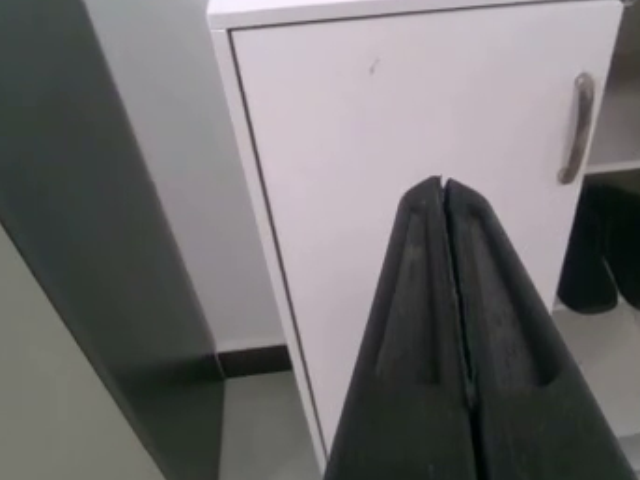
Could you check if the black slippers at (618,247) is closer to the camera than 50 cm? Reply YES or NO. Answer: NO
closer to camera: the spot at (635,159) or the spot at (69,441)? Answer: spot at (635,159)
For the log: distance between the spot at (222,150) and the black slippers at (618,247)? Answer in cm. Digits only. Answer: 52
